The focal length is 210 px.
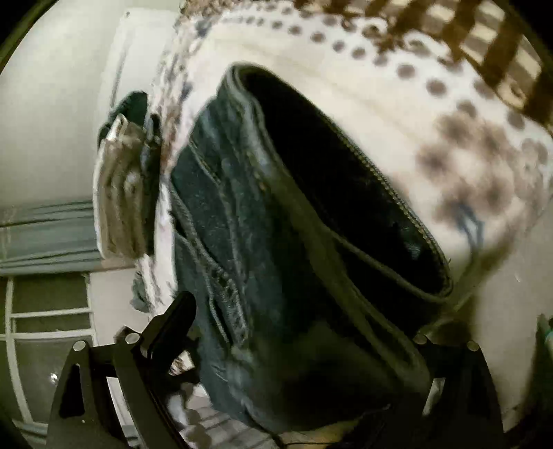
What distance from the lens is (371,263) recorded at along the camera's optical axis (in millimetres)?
91

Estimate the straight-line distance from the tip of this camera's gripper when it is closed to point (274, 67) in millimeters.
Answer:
171

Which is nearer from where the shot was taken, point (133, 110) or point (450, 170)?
point (450, 170)

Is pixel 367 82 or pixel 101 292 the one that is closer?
pixel 367 82

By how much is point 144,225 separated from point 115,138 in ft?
0.743

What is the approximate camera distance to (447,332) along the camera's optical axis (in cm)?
7.5

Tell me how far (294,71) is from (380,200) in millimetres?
112

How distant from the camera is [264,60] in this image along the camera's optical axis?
134 mm

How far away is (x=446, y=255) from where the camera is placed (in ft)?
0.257

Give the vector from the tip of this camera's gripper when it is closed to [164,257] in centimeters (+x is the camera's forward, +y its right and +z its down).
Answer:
(29.0, -24.9, 1.2)

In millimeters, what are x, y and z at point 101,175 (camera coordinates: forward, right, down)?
(329, -380, -131)

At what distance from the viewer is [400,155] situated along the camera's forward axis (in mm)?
88

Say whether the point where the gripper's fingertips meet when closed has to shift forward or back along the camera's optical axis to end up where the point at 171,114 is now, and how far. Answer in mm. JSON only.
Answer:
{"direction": "forward", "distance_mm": 170}

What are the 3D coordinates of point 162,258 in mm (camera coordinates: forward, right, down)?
(436, -263, 51)

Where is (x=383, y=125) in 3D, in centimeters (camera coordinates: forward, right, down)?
(9.1, 5.6, -5.9)

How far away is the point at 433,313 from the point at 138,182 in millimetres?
501

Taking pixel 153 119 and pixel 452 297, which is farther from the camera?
pixel 153 119

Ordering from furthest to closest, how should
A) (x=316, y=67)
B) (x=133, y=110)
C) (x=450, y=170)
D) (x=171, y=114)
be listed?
(x=133, y=110)
(x=171, y=114)
(x=316, y=67)
(x=450, y=170)

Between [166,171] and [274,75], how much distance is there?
27.4 cm

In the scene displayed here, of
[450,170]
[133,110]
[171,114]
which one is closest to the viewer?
[450,170]

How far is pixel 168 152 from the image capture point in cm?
31.3

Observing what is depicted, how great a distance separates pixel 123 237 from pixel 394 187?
0.569 m

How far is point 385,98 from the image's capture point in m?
0.087

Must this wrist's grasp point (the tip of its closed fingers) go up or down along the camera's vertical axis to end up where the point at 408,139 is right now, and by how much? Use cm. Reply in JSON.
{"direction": "up", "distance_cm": 8.5}

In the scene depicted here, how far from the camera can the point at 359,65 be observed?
0.298 feet

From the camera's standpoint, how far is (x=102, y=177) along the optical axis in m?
0.331

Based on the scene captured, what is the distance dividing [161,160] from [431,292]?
0.447 m
